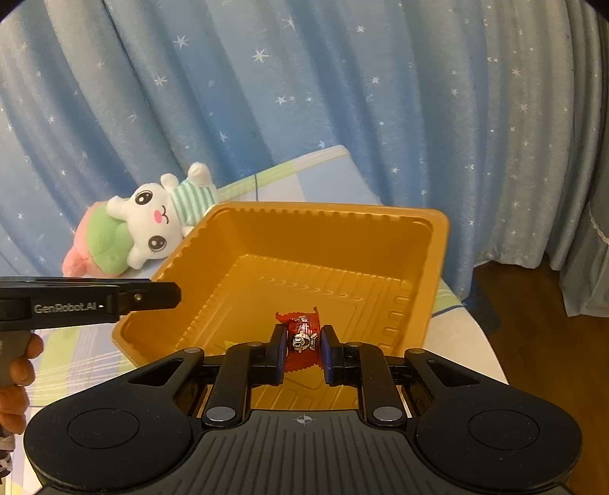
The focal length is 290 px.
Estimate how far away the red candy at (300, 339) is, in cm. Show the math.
True size ≈ 2.8 cm
Edge pixels: (296, 312), (305, 368)
Size in the image = sqrt((305 - 296)^2 + (368 - 312)^2) = 57 px
Depth = focal length * true size / size in the image = 290 * 2.8 / 57 = 14.2 cm
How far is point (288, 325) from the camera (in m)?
0.139
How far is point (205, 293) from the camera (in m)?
0.327
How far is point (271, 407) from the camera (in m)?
0.213
